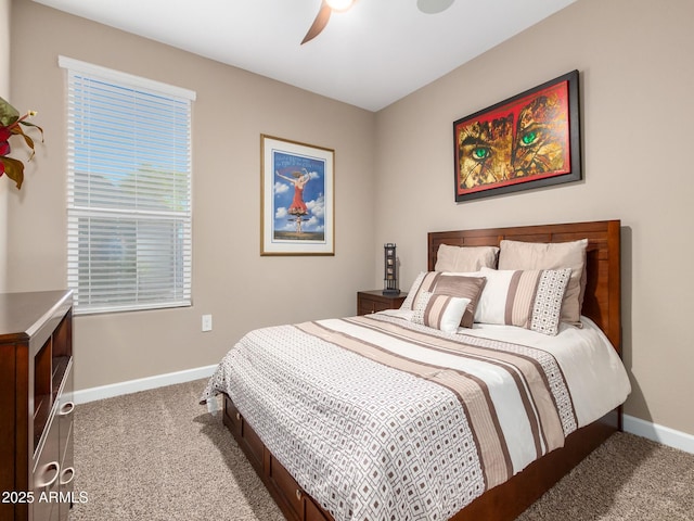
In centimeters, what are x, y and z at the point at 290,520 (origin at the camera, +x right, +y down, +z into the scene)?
(-23, 103, 137)

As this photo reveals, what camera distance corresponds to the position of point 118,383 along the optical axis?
265cm

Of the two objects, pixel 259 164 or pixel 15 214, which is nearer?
pixel 15 214

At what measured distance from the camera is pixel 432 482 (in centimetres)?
107

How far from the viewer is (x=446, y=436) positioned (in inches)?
44.7

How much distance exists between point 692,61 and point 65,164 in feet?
12.9

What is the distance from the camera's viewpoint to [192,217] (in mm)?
2949

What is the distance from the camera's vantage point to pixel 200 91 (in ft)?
9.76

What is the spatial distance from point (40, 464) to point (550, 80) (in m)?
3.30

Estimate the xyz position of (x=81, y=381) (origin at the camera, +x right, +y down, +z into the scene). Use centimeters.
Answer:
(-193, 88, 252)

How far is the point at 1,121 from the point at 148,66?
1.36m

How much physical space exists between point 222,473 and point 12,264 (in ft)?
6.46

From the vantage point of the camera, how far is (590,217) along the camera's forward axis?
232 cm

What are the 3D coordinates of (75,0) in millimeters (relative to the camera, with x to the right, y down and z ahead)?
(-1830, -1750, 2328)

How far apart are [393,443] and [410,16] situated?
2.73 m

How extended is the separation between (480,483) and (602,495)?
0.86 m

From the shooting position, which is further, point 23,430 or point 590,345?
point 590,345

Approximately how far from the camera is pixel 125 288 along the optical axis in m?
2.68

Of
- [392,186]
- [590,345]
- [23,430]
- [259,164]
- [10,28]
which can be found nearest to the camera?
[23,430]

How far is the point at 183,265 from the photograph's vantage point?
9.62 ft

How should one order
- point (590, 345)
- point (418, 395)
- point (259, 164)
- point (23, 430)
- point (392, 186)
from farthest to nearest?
1. point (392, 186)
2. point (259, 164)
3. point (590, 345)
4. point (418, 395)
5. point (23, 430)

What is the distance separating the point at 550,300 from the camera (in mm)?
1993

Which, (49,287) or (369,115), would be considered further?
(369,115)
